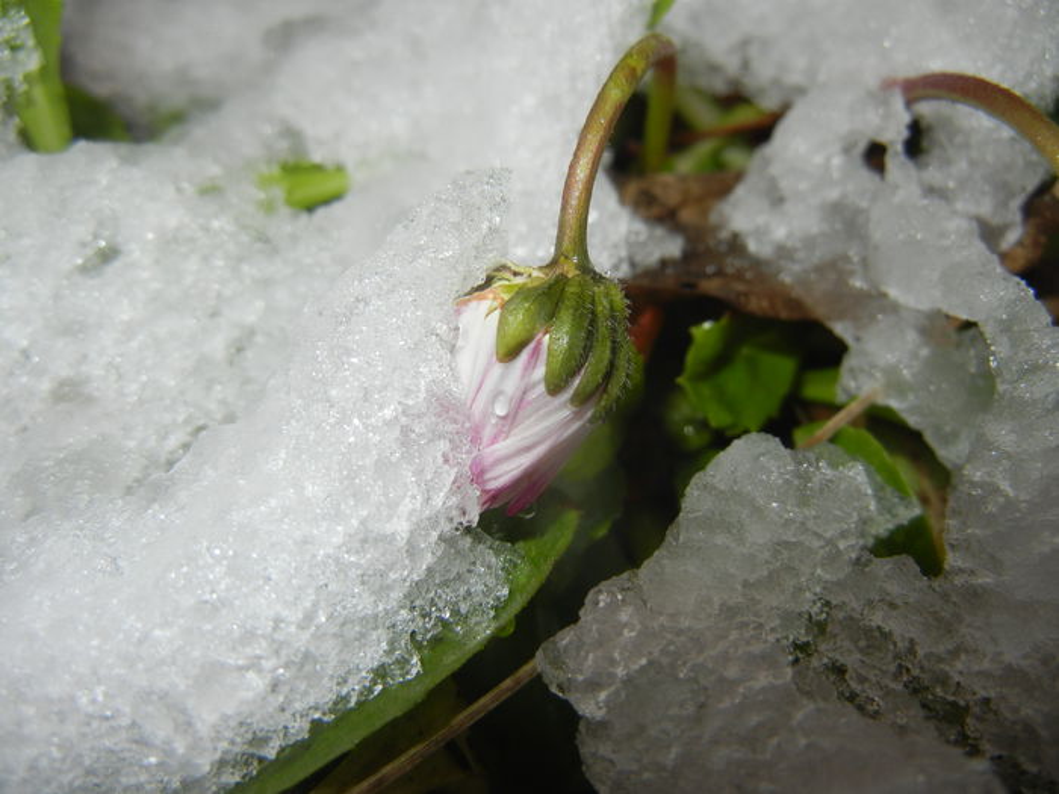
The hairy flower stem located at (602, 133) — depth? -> ~7.6 cm.
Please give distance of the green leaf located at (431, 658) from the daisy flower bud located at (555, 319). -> ~2.0 cm.
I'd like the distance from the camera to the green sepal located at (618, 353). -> ~7.1 cm.
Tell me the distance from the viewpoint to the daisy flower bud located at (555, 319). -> ~6.9 cm.
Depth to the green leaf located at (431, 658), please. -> ~6.9 cm.
